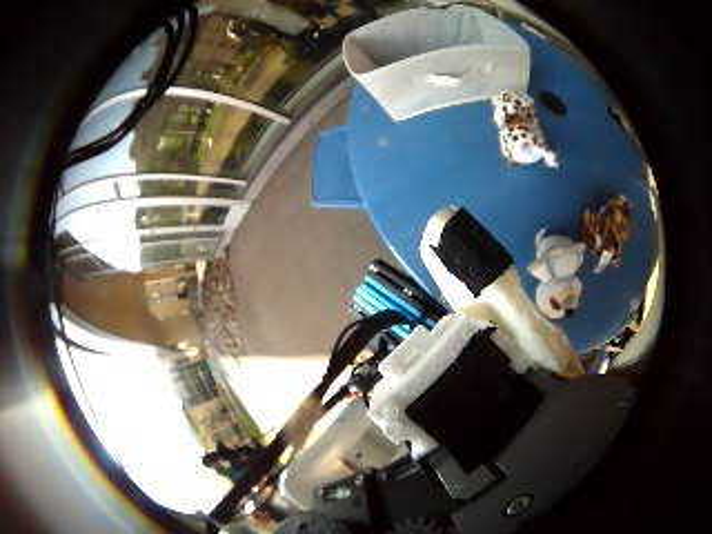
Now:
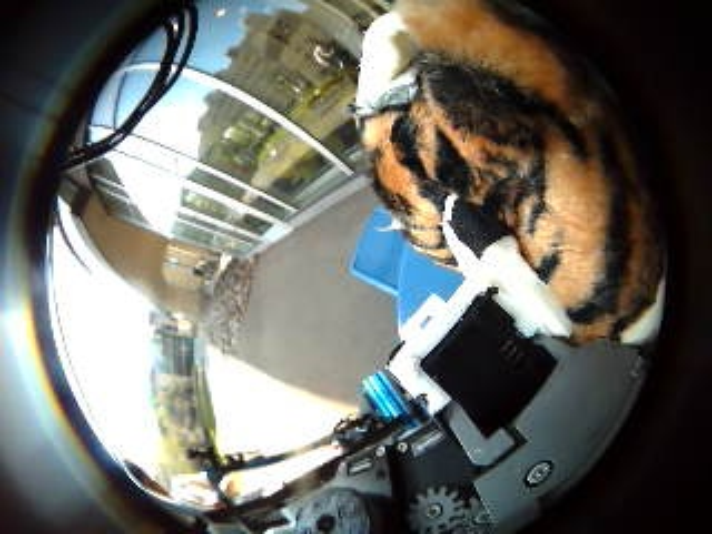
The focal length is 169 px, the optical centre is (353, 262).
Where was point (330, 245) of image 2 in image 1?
[291, 202]
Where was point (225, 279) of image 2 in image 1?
[207, 286]
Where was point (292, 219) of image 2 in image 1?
[246, 193]
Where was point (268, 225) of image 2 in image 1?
[225, 211]
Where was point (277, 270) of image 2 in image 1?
[249, 251]
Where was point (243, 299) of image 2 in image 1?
[229, 296]
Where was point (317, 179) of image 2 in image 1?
[257, 143]
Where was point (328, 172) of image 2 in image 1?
[266, 132]
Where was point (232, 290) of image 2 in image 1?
[217, 293]
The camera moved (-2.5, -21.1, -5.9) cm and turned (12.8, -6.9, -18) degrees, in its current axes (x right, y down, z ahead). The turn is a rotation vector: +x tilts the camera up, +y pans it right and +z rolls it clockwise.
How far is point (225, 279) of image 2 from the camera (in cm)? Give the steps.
Match in image 1: (207, 286)
Lens distortion: too large to triangulate
Depth by eye ≈ 458.4 cm
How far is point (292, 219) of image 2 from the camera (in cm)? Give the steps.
Match in image 1: (246, 193)
Lens distortion: too large to triangulate
Depth by eye ≈ 247.9 cm
